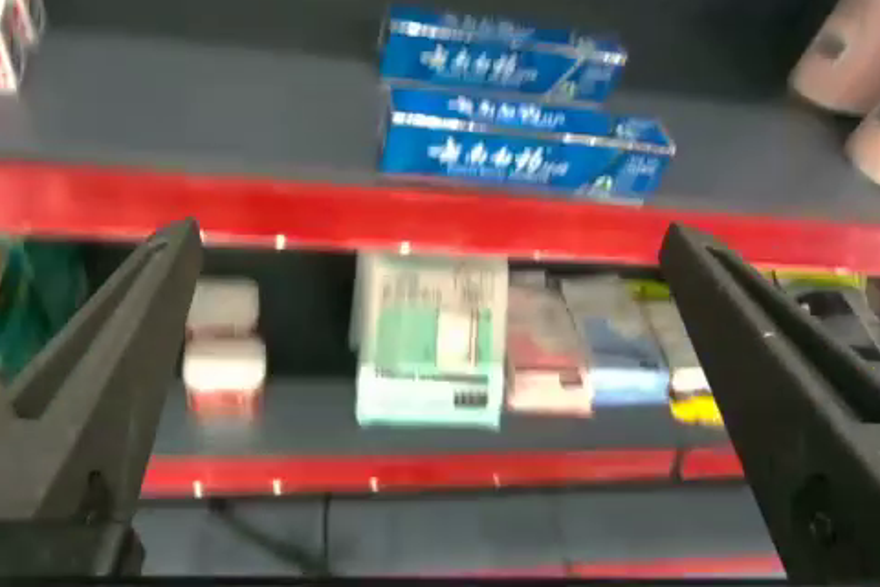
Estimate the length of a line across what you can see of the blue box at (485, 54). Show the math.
True size ≈ 17.6 cm
Edge pixels: (383, 43), (620, 69)
Size in the image = √((620 - 383)² + (69 - 43)²) = 238 px
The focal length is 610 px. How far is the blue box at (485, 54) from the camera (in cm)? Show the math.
Depth = focal length · true size / size in the image = 610 · 17.6 / 238 = 45.1 cm
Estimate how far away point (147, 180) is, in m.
0.333
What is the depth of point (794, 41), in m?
0.609
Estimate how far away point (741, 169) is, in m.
0.423
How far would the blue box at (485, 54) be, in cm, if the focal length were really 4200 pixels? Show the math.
Depth = focal length · true size / size in the image = 4200 · 17.6 / 238 = 310.6 cm
